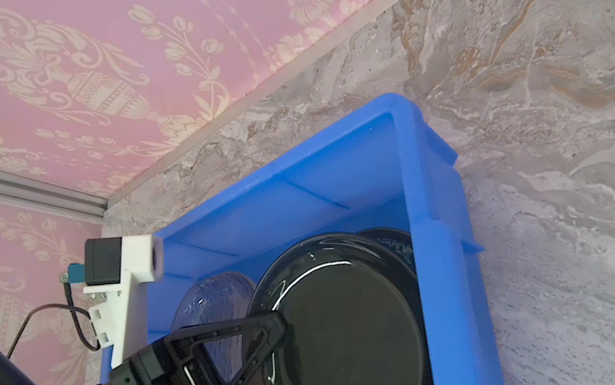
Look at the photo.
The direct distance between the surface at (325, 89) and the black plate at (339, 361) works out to 25cm.
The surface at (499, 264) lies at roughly 26cm from the camera.
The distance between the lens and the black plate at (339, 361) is 28cm.
